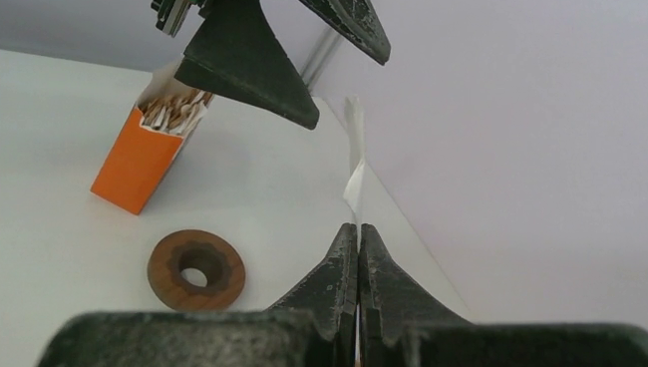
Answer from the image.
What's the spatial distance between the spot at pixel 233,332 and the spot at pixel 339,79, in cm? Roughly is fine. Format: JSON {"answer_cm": 89}
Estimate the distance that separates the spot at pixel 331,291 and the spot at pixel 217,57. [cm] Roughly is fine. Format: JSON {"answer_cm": 18}
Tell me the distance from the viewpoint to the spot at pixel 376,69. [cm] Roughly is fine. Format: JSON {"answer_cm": 81}
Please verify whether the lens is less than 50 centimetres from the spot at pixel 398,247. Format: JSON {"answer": false}
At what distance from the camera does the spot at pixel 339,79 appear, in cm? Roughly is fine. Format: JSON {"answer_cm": 89}
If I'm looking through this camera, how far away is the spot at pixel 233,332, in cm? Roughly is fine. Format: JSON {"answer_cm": 3}
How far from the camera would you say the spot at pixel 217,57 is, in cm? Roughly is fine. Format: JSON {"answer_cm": 23}
